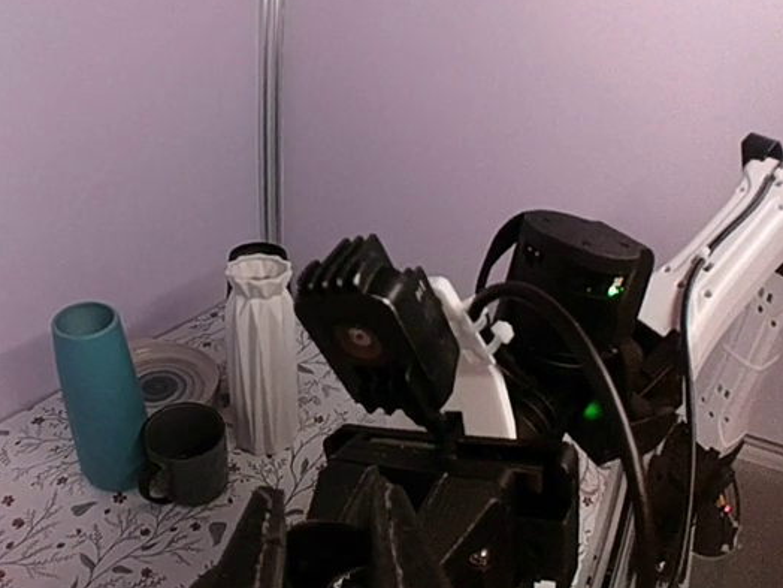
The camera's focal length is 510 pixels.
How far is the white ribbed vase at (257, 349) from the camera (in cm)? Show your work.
Actual size: about 7.8 cm
Edges: (226, 349), (298, 349)
Size in the image = 298 - 226 = 72 px
Distance = focal length * actual size / size in the image = 510 * 7.8 / 72 = 55.2 cm
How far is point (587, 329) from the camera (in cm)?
19.4
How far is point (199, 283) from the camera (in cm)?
87.3
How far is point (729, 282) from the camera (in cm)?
24.4
